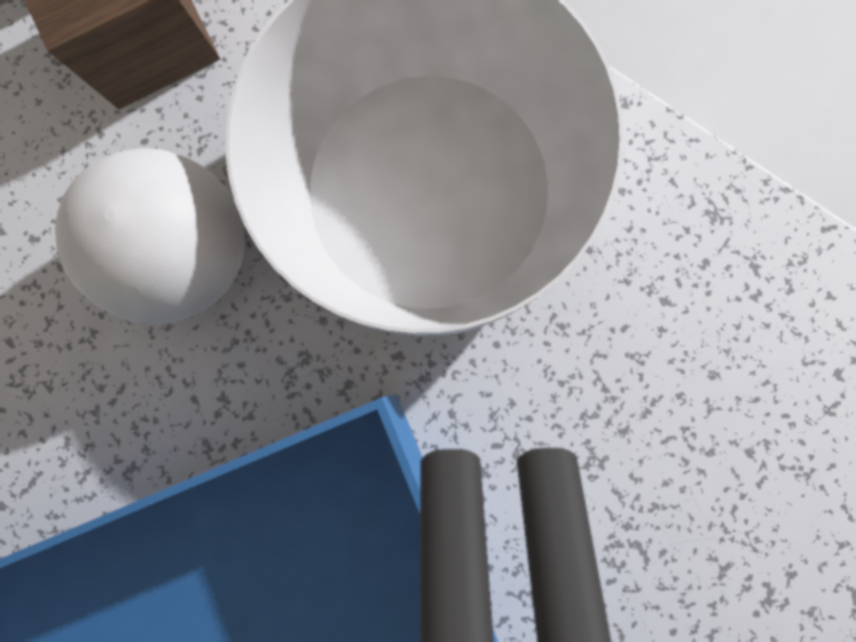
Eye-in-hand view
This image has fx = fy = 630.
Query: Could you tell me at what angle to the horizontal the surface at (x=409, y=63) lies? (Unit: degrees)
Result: About 61°
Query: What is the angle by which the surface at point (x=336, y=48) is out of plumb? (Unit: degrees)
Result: About 13°
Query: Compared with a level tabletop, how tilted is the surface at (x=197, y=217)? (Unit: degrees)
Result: About 50°
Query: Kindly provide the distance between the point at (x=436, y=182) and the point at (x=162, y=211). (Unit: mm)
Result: About 114 millimeters
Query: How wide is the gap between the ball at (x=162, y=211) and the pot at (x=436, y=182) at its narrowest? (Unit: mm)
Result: About 10 millimeters
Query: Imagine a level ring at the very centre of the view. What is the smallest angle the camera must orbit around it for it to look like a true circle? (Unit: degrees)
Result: About 6°
